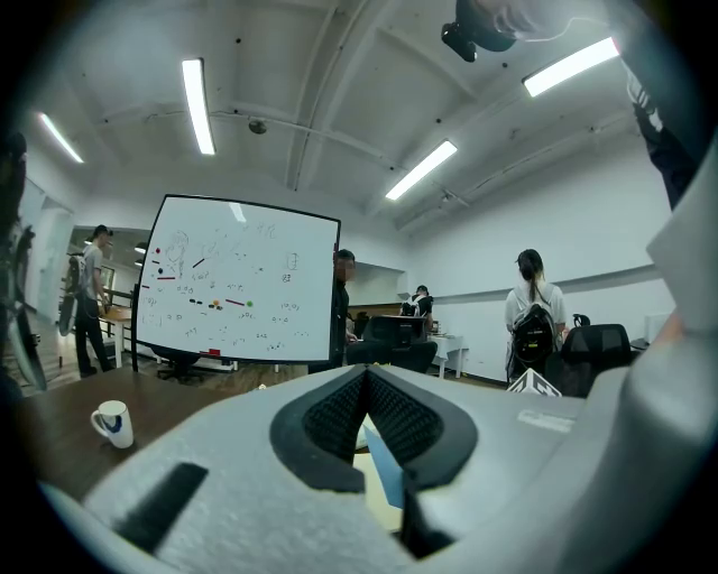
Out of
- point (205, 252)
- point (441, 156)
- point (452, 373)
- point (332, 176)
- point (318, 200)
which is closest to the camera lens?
point (205, 252)

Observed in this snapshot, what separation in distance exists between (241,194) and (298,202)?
1.08 metres

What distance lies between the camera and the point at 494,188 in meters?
2.11

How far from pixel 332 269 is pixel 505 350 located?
2636 mm

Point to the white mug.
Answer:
(110, 425)

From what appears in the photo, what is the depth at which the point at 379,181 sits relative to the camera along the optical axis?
2.84m

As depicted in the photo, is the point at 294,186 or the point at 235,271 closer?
the point at 235,271

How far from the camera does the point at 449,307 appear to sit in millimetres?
2920

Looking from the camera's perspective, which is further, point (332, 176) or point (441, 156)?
point (332, 176)

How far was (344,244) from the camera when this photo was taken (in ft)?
10.79

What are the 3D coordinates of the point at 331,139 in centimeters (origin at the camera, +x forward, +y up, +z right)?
(200.8, 212.4, -45.7)

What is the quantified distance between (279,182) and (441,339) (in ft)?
13.08

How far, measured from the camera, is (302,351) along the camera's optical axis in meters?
0.86

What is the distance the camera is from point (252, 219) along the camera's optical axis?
2.767 feet

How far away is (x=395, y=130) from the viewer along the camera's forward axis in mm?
1808

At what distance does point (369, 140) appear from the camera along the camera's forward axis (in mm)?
2009

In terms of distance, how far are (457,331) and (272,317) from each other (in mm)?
2929

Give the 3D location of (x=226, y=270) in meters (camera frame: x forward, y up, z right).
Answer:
(0.756, 0.073, -0.726)
